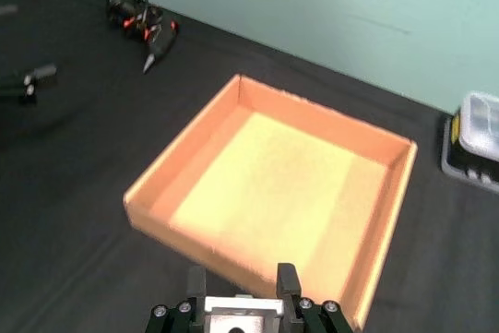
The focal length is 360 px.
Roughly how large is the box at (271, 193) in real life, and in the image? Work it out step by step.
Real size: about 20.3 cm
Edge pixels: (162, 152), (390, 239)
Apparent size = sqrt((390 - 162)^2 + (239 - 152)^2) = 244 px
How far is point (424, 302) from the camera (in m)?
0.292
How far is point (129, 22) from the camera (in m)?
0.497
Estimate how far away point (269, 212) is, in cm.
33.9
